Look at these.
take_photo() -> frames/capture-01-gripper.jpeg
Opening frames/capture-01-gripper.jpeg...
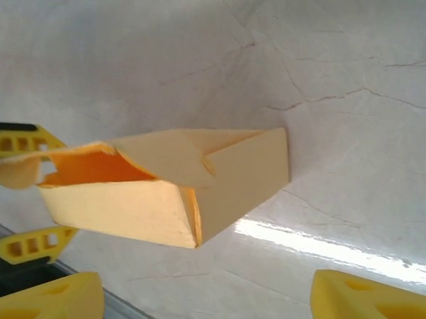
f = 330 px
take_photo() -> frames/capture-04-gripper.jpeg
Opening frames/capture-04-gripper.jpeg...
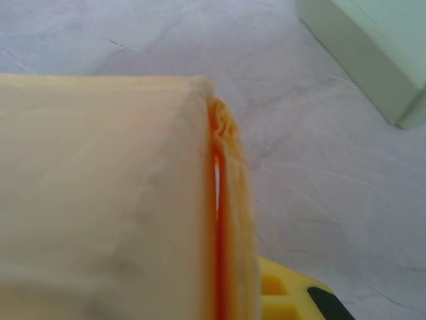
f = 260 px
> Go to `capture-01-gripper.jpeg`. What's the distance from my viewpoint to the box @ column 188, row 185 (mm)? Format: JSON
{"result_mm": 137}
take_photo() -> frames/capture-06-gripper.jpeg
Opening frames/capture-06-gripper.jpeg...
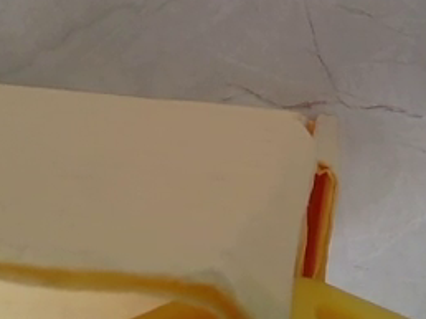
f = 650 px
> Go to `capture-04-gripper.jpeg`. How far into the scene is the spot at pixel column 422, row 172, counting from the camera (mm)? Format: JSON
{"result_mm": 134}
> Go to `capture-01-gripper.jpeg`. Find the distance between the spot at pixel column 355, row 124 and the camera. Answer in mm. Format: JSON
{"result_mm": 202}
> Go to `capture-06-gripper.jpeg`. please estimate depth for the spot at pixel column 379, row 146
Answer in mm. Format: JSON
{"result_mm": 189}
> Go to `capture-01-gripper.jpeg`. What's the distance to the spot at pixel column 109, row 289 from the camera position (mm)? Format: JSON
{"result_mm": 407}
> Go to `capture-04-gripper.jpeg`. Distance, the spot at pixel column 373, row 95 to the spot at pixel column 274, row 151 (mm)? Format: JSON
{"result_mm": 63}
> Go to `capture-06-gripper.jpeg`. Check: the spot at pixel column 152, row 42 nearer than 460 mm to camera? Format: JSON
{"result": true}
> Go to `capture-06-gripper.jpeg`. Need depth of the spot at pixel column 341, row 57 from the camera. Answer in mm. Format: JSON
{"result_mm": 187}
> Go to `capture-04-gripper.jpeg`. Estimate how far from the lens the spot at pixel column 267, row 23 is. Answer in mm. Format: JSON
{"result_mm": 190}
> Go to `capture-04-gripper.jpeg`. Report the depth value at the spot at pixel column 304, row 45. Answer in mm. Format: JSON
{"result_mm": 175}
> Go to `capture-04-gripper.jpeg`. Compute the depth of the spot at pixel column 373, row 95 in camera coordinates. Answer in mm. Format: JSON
{"result_mm": 145}
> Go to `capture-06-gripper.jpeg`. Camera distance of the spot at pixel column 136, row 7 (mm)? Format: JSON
{"result_mm": 195}
